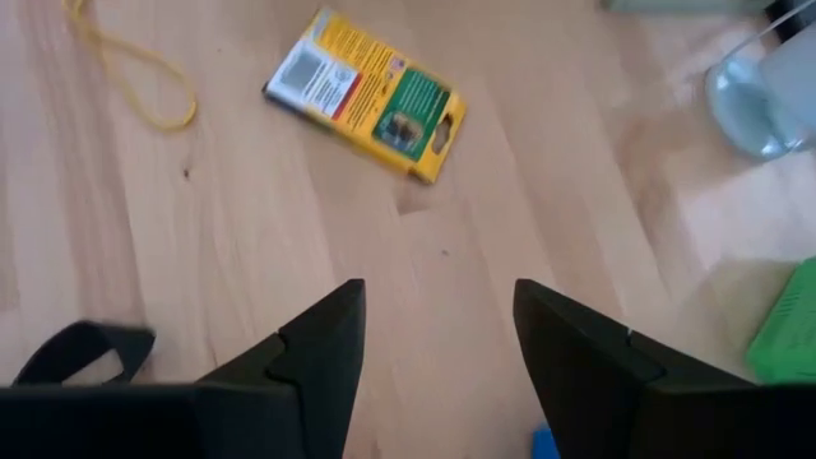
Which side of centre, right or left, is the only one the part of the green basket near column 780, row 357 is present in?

right

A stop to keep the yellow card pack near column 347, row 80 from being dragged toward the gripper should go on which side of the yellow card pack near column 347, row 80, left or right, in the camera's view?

right

